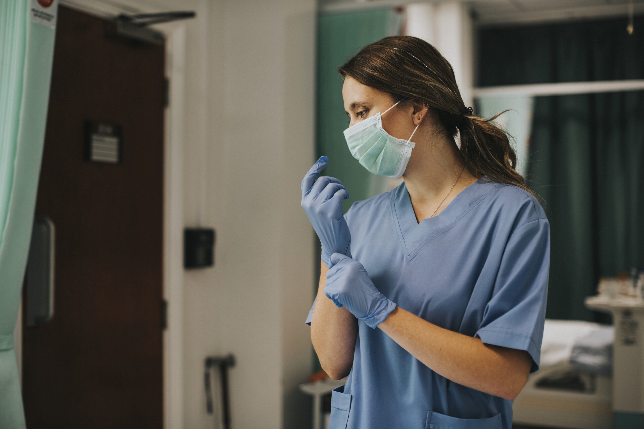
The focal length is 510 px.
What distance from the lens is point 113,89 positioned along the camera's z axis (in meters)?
2.01

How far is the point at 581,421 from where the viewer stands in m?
2.83

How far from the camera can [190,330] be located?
93.0 inches

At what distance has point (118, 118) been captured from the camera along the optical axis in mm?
2031

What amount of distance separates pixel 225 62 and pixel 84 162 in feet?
3.06

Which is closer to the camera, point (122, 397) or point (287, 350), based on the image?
point (122, 397)

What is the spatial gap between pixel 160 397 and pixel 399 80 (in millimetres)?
1818

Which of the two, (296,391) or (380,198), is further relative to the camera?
(296,391)

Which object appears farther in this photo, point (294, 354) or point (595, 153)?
point (595, 153)

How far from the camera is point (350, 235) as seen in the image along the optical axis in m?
1.13

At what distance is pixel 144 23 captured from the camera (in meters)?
2.02

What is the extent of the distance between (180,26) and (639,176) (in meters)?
3.62

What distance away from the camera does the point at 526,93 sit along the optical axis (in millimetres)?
3434

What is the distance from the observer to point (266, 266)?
2426mm

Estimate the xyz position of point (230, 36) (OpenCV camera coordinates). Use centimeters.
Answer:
(-45, -88, 251)

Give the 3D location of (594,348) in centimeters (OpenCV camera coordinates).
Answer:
(151, 74, 283)

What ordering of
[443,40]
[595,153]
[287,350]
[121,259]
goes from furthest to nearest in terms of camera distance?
[595,153] > [443,40] > [287,350] > [121,259]

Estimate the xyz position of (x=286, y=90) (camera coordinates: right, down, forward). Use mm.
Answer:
(-167, -585, 2412)

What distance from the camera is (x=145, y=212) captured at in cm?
216

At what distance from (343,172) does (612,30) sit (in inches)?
120

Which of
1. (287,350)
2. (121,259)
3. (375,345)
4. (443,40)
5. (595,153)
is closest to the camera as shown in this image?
(375,345)

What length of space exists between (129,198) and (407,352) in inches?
57.7

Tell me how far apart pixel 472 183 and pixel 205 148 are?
62.8 inches
